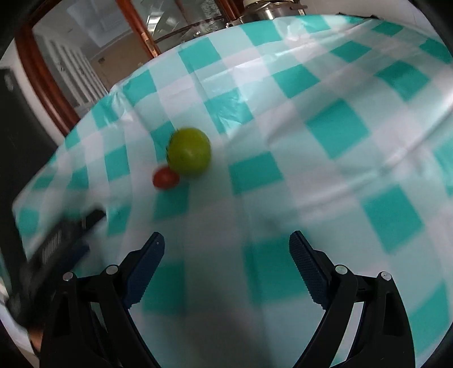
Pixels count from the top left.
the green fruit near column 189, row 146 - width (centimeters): 5.5
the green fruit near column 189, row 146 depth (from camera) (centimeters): 19.9
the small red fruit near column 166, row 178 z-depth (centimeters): 22.3
